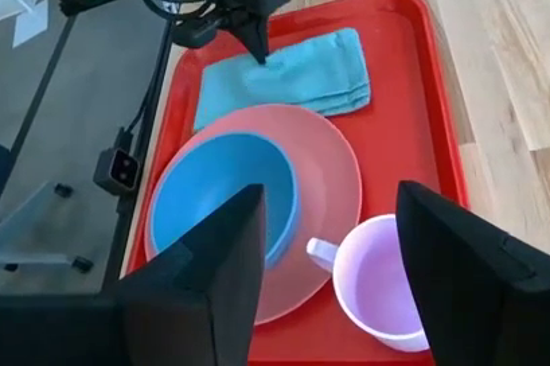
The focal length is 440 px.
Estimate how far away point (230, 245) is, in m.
0.072
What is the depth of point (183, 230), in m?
0.434
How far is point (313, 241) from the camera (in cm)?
34.2
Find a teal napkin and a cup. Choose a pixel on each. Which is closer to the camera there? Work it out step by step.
Teal napkin: pixel (313, 77), depth ≈ 53.6 cm
Cup: pixel (362, 263), depth ≈ 34.5 cm
Compare the depths: 34.5 < 53.6
Answer: cup
